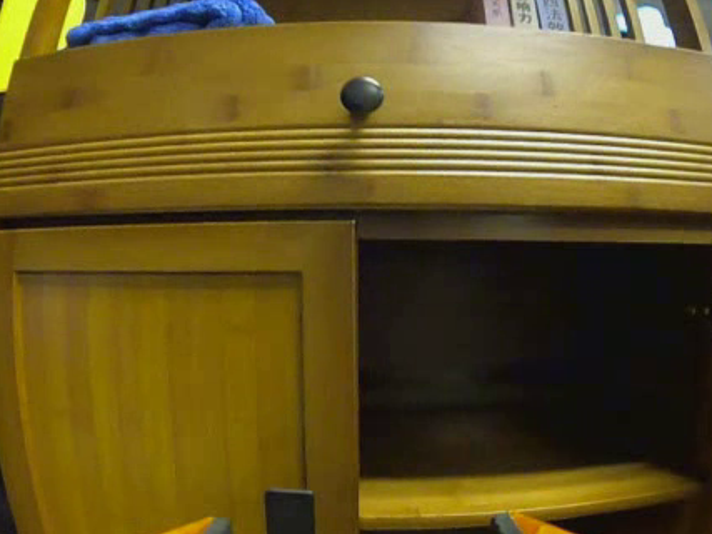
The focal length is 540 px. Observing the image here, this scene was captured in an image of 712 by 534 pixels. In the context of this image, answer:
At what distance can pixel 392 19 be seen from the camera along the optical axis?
0.741m

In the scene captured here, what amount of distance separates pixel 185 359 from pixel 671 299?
15.60 inches

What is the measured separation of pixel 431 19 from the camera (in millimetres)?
739

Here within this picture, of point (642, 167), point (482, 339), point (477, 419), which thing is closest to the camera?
point (642, 167)

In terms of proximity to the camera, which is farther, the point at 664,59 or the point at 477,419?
the point at 477,419

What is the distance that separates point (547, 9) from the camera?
56.3 centimetres

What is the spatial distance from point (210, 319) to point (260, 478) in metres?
0.126

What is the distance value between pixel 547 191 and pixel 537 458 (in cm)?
28.3

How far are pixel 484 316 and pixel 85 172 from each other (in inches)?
21.88

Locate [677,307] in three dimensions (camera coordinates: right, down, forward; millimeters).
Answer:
(275, 39, 396)

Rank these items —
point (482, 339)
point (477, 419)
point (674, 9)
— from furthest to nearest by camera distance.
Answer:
point (482, 339), point (477, 419), point (674, 9)

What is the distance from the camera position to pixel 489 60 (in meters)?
0.333

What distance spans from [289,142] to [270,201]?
45 mm

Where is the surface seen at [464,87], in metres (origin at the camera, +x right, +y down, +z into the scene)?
(0.072, -0.136, 0.332)

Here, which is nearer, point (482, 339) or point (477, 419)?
point (477, 419)

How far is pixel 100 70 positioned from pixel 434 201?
27.0cm

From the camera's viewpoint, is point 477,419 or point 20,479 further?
point 477,419

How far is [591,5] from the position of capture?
21.31 inches

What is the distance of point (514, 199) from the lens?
32.5 centimetres

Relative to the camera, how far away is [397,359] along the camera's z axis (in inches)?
28.57

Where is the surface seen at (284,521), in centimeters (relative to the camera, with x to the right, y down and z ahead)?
(-4.5, 17.8, 29.3)

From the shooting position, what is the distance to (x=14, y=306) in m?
0.332

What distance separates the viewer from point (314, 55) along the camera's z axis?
0.340 meters
